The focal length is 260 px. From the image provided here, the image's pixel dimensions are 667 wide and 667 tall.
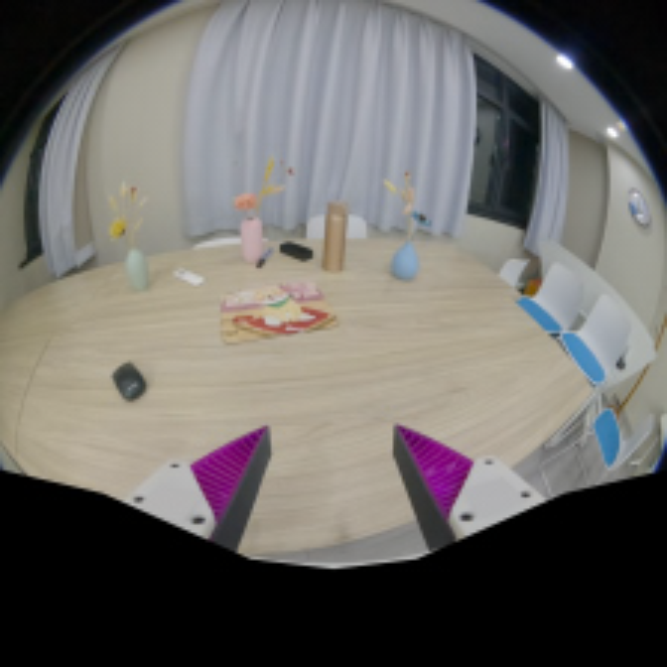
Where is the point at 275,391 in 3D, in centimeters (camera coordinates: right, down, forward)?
(-9.8, 9.9, 42.2)

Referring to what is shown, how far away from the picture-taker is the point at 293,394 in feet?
1.38

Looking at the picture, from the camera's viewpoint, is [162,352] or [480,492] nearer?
[480,492]

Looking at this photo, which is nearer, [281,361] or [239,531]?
[239,531]

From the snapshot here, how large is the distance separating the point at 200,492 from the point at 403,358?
1.568 feet

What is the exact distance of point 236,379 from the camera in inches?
16.90

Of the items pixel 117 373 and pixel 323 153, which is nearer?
pixel 117 373

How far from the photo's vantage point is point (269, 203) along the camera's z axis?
121.7 centimetres

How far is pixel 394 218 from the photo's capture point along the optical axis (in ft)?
4.70

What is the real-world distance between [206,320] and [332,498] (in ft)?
1.51

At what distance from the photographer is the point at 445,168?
4.076ft

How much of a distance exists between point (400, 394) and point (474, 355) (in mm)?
240

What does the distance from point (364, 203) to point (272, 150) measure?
60.1 centimetres

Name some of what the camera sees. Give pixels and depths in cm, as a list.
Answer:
- pink bottle (251,230): 72.1 cm
- mouse (129,379): 35.1 cm
- tan bottle-like container (334,236): 71.5 cm
- blue vase (406,251): 74.1 cm

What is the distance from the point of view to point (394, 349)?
1.753 feet

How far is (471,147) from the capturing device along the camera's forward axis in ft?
3.76

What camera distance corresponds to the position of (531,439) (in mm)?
360

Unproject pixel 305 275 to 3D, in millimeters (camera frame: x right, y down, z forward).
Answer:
(-85, -168, 754)
